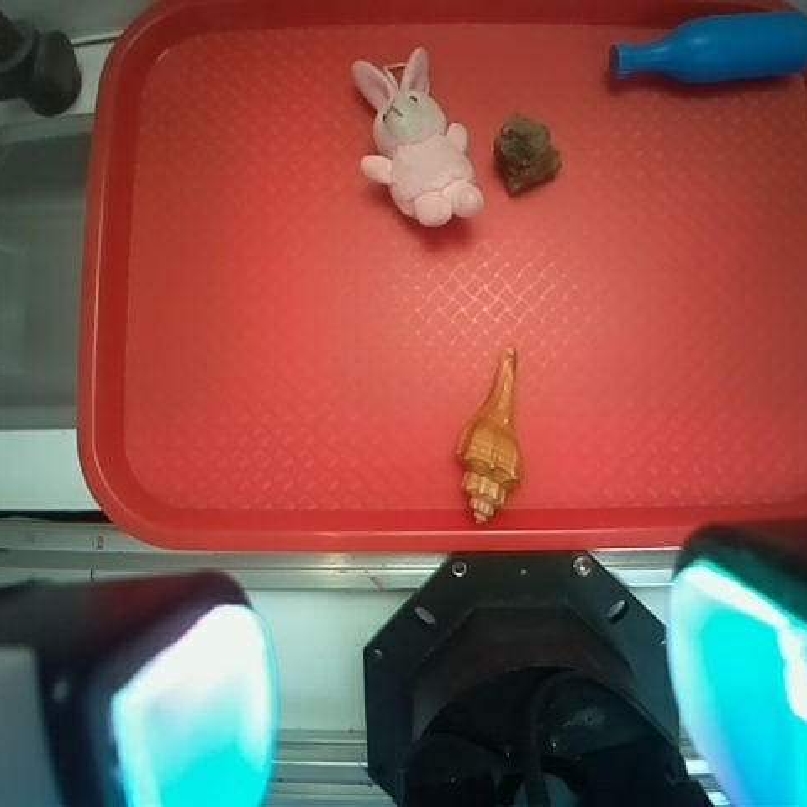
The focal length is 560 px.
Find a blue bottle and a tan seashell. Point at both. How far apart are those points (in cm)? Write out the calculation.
Blue bottle: pixel (718, 47), depth ~ 27.6 cm
Tan seashell: pixel (488, 441), depth ~ 26.3 cm
Offset across the image ~ 23.8 cm
Depth offset = 27.6 - 26.3 = 1.3 cm
Distance = sqrt(offset across the image**2 + depth offset**2) = sqrt(23.8**2 + 1.3**2) = 23.8 cm
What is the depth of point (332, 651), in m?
0.284
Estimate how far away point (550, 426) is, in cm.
29.0
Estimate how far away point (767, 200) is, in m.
0.299
